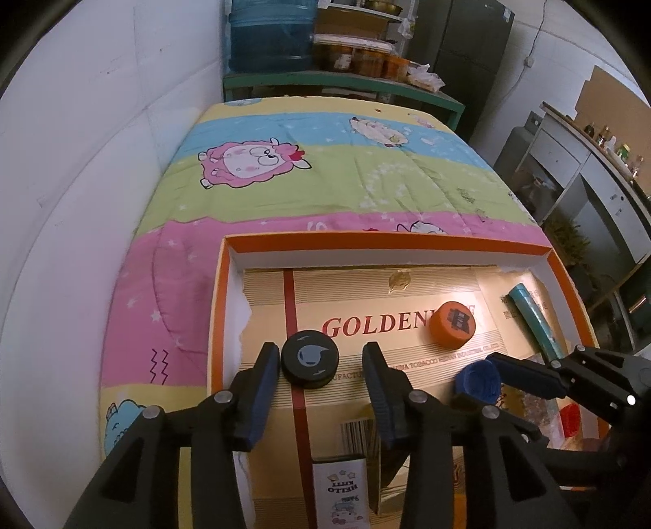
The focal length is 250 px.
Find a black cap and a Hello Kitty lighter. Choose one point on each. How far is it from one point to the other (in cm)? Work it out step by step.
Black cap: at (310, 355), depth ≈ 11.6 cm
Hello Kitty lighter: at (340, 480), depth ≈ 8.6 cm
Difference in the image plane ≈ 5.5 cm
Depth difference = 11.6 − 8.6 = 3.0 cm
Distance = √(difference in the image plane² + depth difference²) = √(5.5² + 3.0²) = 6.3 cm
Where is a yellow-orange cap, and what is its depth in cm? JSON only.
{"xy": [453, 326], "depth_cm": 13.6}
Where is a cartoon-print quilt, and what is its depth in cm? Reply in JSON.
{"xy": [279, 164], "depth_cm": 23.5}
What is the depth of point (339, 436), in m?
0.11
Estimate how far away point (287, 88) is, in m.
0.70
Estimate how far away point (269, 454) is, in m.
0.10
